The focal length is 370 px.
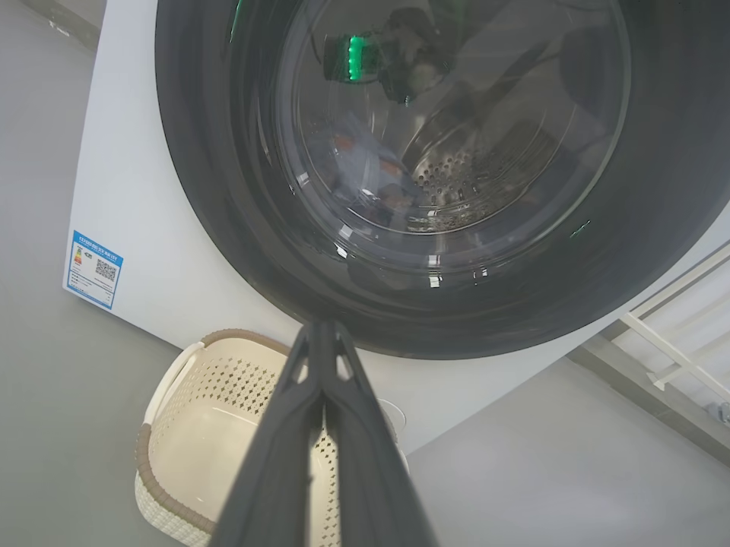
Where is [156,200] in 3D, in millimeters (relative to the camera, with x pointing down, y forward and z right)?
(-84, 406, -237)

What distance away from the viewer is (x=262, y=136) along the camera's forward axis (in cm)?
34.8

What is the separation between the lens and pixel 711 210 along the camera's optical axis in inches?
12.45

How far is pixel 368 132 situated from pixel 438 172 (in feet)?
0.261

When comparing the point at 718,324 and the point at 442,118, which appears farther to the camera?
the point at 718,324

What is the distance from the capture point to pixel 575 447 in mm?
1064

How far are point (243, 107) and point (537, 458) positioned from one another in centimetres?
100.3

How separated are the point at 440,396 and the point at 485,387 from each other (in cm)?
6.3

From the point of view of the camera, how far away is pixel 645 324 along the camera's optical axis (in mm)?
1564

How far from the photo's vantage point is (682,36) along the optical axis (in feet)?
0.893

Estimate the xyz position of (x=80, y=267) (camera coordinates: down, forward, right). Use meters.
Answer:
(-0.010, 0.472, -0.387)

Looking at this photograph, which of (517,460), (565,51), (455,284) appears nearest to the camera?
(565,51)

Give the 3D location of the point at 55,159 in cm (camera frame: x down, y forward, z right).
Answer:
(-22.3, 66.2, -59.4)

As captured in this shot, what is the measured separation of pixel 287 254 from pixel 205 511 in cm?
33.7

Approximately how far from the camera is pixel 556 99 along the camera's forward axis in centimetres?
32.8

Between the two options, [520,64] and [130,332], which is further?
[130,332]

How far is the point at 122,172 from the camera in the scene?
0.391m

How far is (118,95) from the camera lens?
0.348 m

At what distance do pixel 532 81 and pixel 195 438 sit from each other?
0.566 m

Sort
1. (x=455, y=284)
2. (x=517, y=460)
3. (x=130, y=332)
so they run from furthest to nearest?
(x=517, y=460)
(x=130, y=332)
(x=455, y=284)

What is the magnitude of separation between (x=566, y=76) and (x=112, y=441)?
0.612 metres

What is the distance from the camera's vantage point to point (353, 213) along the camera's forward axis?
410 millimetres

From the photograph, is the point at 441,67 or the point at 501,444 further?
the point at 501,444
